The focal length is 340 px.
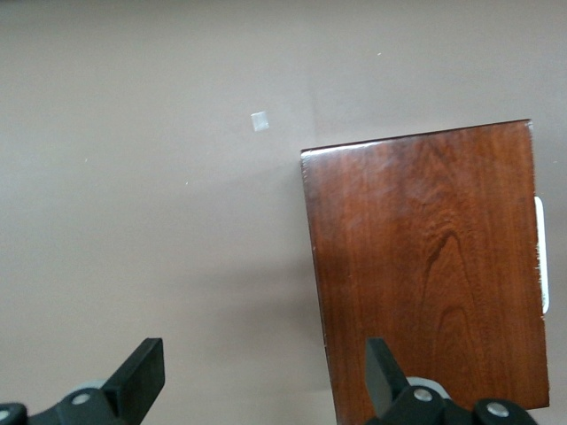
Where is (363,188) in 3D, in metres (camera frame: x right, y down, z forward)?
(0.087, -0.032, 0.388)

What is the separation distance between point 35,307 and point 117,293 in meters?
0.160

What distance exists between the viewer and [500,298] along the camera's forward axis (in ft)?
1.301

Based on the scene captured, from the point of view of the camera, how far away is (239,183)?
0.601 metres

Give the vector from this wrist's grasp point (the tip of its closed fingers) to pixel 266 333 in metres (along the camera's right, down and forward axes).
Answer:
(-0.026, 0.152, 0.464)

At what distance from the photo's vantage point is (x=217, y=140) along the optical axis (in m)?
0.593

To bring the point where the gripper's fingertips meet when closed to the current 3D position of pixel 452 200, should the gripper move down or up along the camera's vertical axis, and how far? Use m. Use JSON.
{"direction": "up", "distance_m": 0.080}

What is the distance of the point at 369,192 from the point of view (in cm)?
38.8

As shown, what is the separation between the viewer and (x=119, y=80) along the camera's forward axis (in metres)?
0.586

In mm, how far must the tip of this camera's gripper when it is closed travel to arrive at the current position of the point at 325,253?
239

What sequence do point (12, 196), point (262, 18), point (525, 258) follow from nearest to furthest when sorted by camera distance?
1. point (525, 258)
2. point (262, 18)
3. point (12, 196)

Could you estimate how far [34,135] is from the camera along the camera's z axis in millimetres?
600

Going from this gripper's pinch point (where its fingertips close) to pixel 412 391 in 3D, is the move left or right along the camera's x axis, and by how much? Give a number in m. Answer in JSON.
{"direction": "right", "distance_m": 0.050}

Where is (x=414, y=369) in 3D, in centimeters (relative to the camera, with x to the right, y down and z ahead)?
(15.3, 18.4, 40.8)

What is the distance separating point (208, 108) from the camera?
1.927ft

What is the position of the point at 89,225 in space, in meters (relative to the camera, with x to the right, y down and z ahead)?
(-0.356, 0.016, 0.616)

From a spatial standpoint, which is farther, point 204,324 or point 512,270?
point 204,324

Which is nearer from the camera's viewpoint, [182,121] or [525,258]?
[525,258]

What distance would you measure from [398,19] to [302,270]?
17.88 inches

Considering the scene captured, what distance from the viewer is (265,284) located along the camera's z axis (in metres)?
0.619

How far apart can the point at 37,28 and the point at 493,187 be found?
0.743 metres

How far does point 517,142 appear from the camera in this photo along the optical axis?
0.379 metres

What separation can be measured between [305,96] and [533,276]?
1.371ft

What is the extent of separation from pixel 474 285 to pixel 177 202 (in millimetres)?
474

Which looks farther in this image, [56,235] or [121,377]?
[56,235]

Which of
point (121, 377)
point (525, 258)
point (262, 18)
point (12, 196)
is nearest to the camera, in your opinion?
point (121, 377)

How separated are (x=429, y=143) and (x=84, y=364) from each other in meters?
0.703
